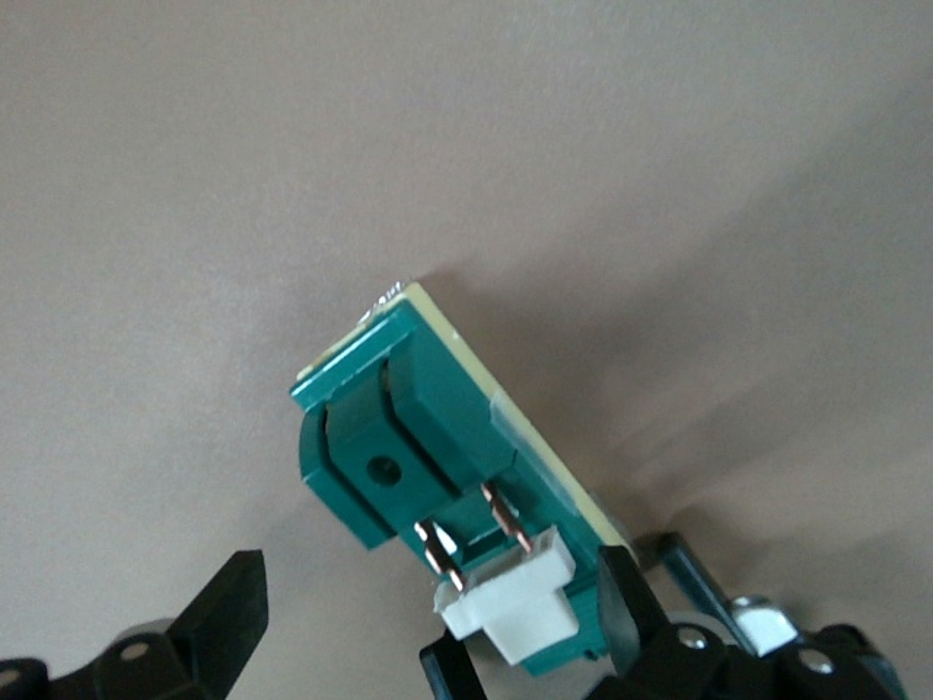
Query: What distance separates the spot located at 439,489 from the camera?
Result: 13.6 centimetres.
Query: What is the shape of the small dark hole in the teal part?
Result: The small dark hole is round.
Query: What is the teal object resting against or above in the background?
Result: The teal object is in front of a plain greyish-beige surface.
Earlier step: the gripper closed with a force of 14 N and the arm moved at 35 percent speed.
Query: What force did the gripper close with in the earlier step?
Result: The gripper closed with a force of 14 N.
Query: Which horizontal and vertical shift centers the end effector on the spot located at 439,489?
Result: 0.3 centimetres right / 3.0 centimetres up.
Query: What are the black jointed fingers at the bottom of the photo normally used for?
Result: They are normally used for gripping and holding objects.
